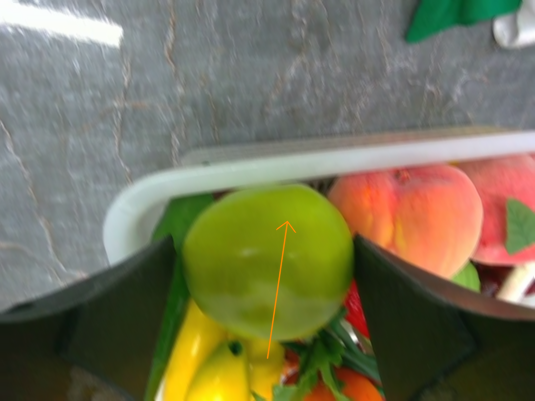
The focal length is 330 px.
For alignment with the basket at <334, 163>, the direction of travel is right.
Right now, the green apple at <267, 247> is 2.9cm from the gripper tips.
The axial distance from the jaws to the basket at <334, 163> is 3.5cm.
